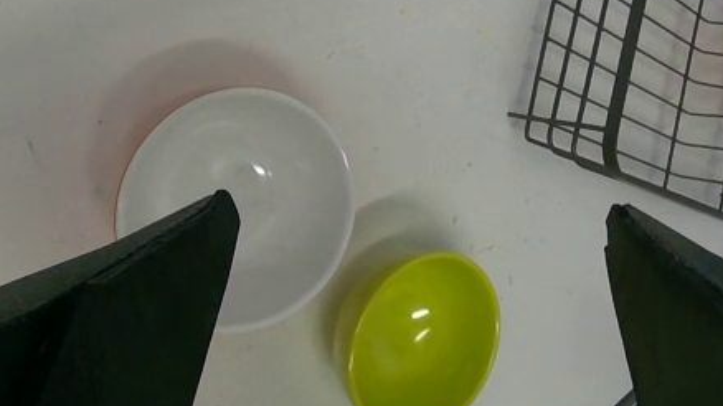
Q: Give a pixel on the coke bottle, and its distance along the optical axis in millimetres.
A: I can't see the coke bottle here.
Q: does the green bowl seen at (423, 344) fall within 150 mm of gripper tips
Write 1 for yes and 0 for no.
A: 0
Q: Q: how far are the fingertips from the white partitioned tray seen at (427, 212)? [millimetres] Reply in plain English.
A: No white partitioned tray in view, so I can't say.
